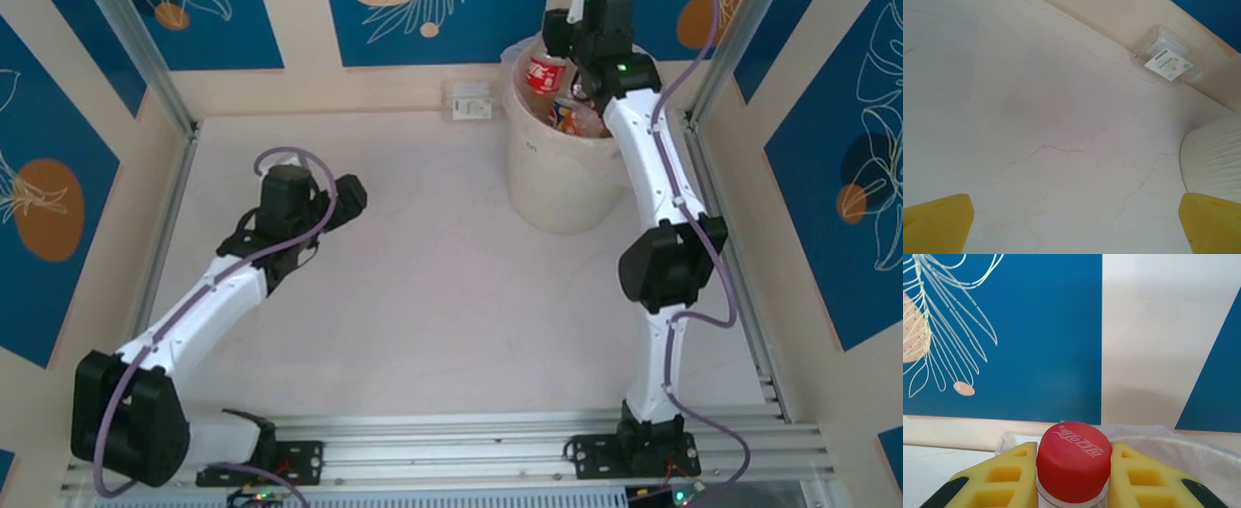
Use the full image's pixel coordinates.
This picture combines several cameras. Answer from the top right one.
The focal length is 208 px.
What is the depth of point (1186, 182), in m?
0.397
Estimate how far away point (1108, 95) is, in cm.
39.8
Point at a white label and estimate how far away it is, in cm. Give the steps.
Location: (1168, 59)
Endpoints: (1161, 76), (1176, 54)
Apparent size = √((1176 - 1161)² + (76 - 54)²) = 27 px
Real size ≈ 5.8 cm
Distance = focal length · real size / apparent size = 208 · 5.8 / 27 = 44.7 cm
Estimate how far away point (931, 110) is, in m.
0.248
